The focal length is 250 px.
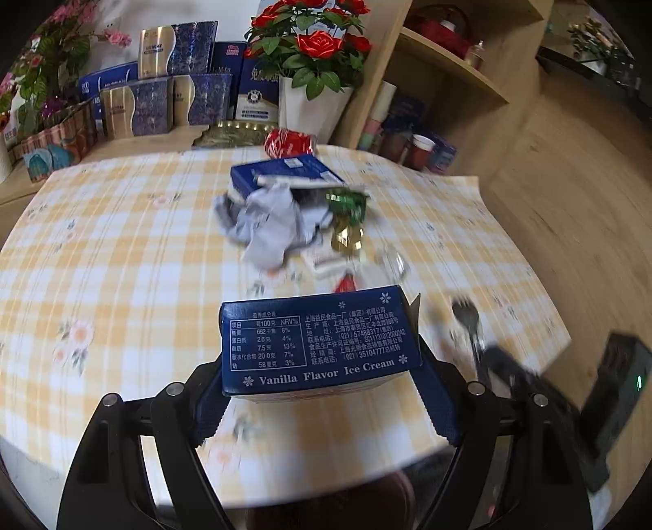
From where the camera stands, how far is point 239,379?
0.084 meters

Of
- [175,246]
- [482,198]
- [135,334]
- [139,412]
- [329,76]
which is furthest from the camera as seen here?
[482,198]

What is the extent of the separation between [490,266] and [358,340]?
474 mm

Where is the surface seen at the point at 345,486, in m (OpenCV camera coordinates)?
(0.019, 0.186, 0.158)

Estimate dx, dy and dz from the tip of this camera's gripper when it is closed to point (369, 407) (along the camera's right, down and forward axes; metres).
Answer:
(0.044, 0.096, 0.083)

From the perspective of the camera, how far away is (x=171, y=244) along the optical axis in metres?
0.270

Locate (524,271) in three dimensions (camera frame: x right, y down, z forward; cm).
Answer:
(50.2, 0.1, 48.3)

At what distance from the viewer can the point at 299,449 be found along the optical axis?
173 millimetres

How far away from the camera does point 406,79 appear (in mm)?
668

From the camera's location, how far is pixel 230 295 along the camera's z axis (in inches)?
9.92

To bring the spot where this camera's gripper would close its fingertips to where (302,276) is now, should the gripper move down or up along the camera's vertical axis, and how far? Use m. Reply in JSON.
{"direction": "up", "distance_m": 0.029}

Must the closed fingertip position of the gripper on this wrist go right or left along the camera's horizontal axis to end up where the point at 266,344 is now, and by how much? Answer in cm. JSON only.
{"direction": "left", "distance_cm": 2.3}

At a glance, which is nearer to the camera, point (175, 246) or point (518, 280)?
point (175, 246)

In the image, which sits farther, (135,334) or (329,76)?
(329,76)

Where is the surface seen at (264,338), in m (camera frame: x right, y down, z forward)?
(-0.024, 0.027, 0.097)

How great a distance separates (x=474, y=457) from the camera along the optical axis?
0.041m

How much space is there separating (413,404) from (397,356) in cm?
17.5

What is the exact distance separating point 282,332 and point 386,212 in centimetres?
38.8

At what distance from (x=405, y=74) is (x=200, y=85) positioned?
0.674m

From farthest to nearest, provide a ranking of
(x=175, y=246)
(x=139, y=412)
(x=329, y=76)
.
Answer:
1. (x=329, y=76)
2. (x=175, y=246)
3. (x=139, y=412)

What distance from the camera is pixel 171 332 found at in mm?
206

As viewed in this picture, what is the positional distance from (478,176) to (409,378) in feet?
2.381

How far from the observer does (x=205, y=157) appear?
41.3cm

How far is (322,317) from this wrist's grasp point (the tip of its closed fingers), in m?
0.030

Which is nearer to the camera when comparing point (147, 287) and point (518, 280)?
point (147, 287)

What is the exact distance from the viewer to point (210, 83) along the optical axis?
0.482 meters

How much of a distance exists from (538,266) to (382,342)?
74.6 centimetres
